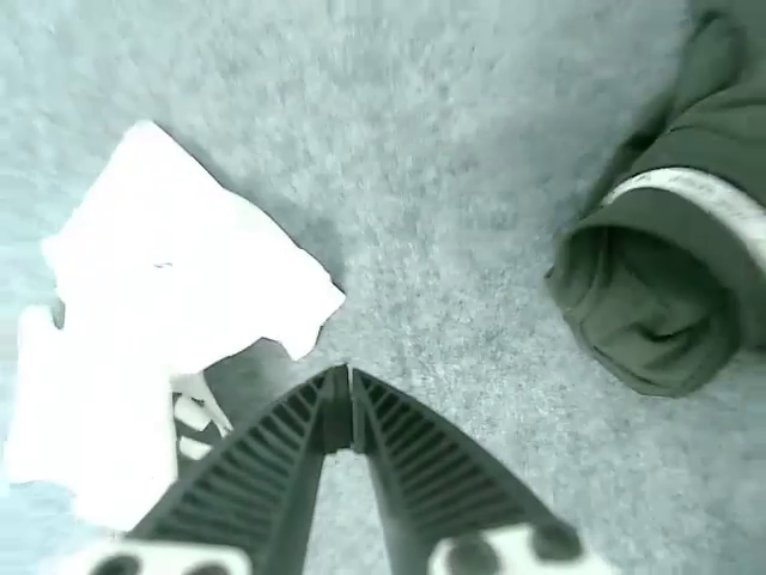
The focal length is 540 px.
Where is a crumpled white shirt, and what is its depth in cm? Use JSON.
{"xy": [169, 289], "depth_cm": 23.1}
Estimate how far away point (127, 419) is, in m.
0.217
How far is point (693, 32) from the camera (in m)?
0.225
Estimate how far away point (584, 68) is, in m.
0.237
